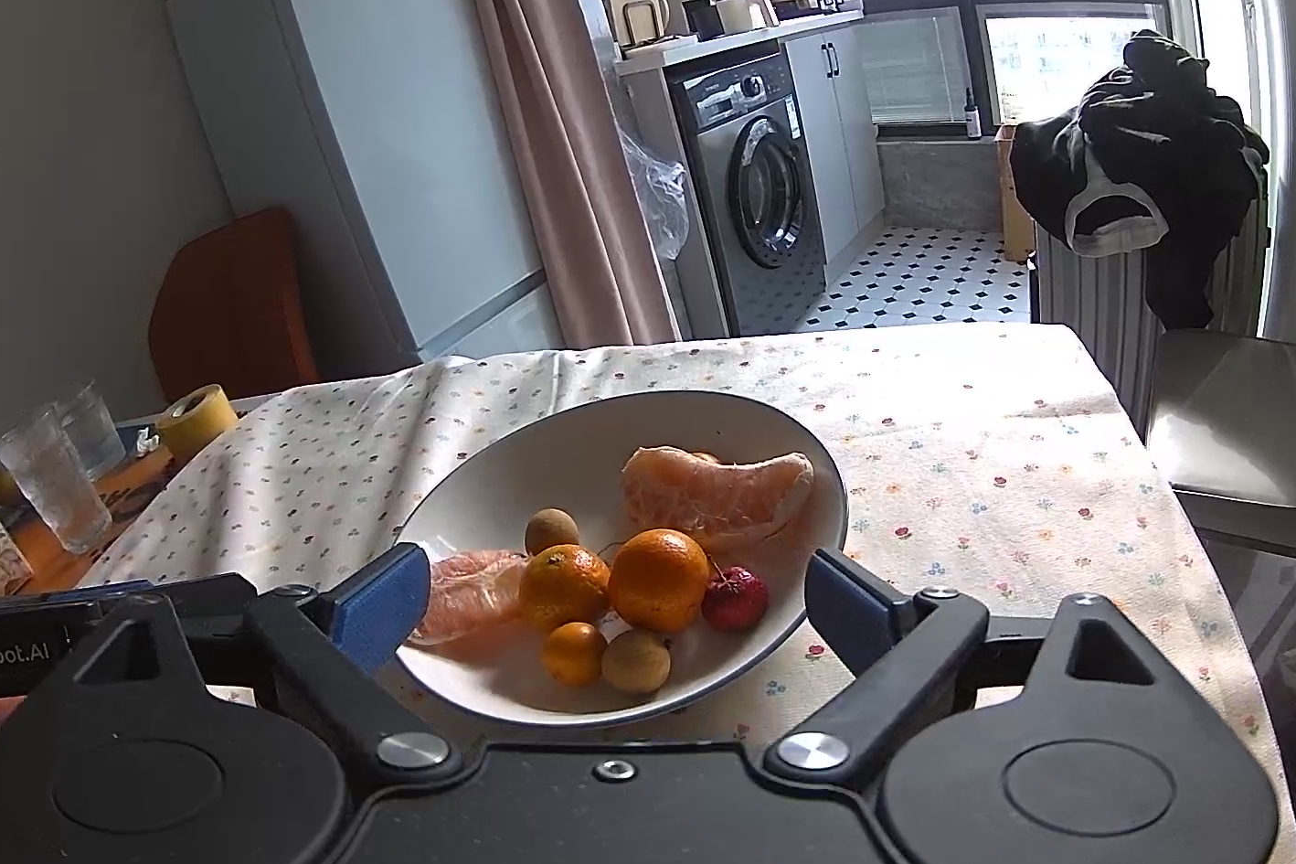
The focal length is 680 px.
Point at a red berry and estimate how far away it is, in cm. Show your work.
Location: (735, 595)
Edges: (717, 631), (753, 573)
Apparent size = √((753 − 717)² + (631 − 573)²) = 68 px
Physical size ≈ 2.6 cm
Distance = focal length × physical size ÷ apparent size = 680 × 2.6 ÷ 68 = 26.0 cm
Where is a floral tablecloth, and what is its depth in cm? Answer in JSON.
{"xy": [960, 446], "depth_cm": 31.0}
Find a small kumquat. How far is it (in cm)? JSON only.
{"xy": [574, 652], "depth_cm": 24.2}
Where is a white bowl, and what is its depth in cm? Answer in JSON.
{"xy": [813, 469], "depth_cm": 27.8}
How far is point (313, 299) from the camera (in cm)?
118.7
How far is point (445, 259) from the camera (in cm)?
111.5
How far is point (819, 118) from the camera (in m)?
2.057
